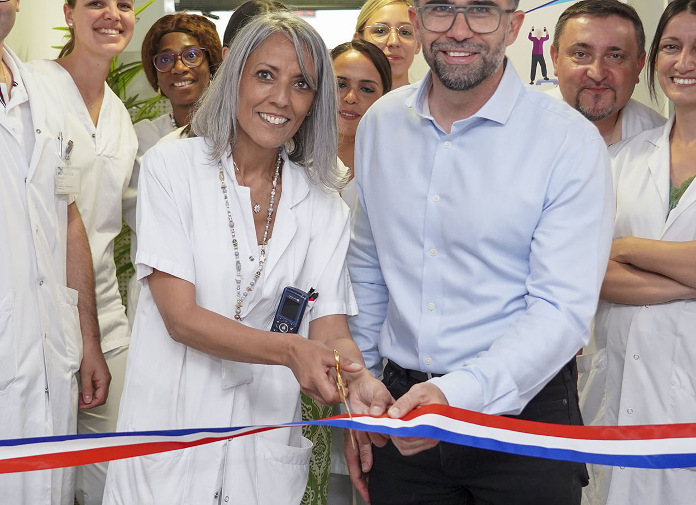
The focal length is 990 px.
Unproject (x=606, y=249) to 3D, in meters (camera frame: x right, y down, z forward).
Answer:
(0.58, -0.01, 2.19)

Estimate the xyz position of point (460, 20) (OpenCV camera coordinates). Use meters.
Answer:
(0.24, -0.50, 2.15)

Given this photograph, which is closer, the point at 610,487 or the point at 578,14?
the point at 610,487

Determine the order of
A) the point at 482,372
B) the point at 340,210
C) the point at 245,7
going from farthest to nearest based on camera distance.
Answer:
1. the point at 245,7
2. the point at 340,210
3. the point at 482,372

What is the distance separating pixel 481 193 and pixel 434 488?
2.21 feet

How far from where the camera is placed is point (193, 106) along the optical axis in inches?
149

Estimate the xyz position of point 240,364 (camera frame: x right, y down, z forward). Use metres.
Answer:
(-0.25, 0.26, 2.31)

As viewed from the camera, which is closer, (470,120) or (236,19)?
(470,120)

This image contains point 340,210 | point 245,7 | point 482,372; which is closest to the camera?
point 482,372

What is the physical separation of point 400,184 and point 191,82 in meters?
1.87

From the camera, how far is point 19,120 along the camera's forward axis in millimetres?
2707

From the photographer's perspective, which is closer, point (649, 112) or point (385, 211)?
point (385, 211)

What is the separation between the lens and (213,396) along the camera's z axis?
227 centimetres

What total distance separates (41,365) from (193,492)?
2.16 feet

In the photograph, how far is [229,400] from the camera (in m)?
2.29

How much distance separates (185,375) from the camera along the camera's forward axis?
89.2 inches

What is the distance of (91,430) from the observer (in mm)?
3496

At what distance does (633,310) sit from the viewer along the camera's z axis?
8.72 ft

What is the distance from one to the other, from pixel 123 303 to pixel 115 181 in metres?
0.69

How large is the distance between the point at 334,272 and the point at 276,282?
5.7 inches

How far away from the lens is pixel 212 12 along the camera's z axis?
10288 millimetres

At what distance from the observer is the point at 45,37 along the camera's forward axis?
17.4 ft

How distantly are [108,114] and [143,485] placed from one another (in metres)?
1.67
